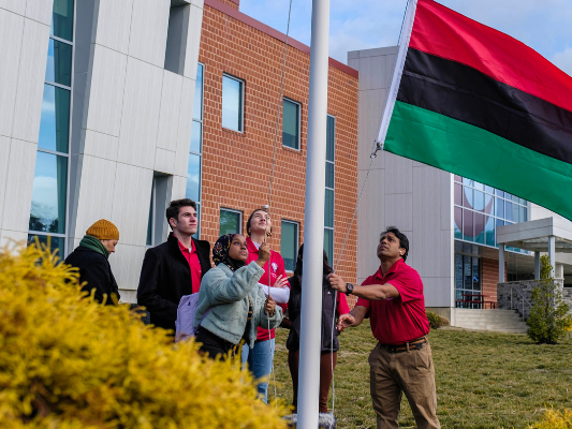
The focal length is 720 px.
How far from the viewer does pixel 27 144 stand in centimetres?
1184

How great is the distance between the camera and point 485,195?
29.7 meters

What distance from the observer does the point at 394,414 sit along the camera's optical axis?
5.57m

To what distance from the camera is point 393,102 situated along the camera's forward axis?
5146 mm

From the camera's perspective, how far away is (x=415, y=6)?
17.2 feet

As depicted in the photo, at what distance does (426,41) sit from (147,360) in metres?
4.12

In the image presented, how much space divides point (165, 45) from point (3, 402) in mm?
13406

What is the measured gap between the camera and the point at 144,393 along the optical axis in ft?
5.54

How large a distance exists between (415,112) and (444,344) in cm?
1371

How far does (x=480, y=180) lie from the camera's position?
18.0 feet

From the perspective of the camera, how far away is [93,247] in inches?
209

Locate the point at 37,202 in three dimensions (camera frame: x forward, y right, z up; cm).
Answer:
(1242, -425, 21)

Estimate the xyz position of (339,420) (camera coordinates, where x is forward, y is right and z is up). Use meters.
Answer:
(7.93, 0.60, -2.29)

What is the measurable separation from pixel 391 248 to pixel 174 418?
4078 millimetres

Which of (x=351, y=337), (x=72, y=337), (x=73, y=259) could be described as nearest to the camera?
(x=72, y=337)

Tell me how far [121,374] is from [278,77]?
19348mm

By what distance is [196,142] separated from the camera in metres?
18.5

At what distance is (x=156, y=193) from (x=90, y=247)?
954cm

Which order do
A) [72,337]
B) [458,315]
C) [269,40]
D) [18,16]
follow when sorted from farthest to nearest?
1. [458,315]
2. [269,40]
3. [18,16]
4. [72,337]

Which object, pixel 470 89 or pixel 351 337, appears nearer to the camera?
pixel 470 89

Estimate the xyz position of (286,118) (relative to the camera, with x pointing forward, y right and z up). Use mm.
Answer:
(21391, 3, 2867)

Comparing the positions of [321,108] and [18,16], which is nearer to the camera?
[321,108]

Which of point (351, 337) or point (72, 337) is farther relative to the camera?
point (351, 337)
